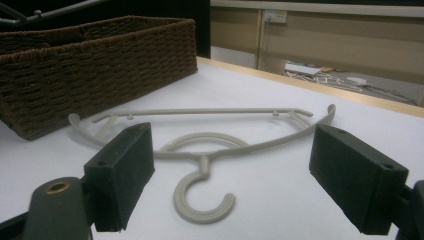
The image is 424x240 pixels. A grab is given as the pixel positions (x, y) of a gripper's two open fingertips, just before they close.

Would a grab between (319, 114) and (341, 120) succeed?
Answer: Yes

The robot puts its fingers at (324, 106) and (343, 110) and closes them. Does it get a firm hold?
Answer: No

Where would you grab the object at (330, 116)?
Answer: [[320, 116], [340, 121]]

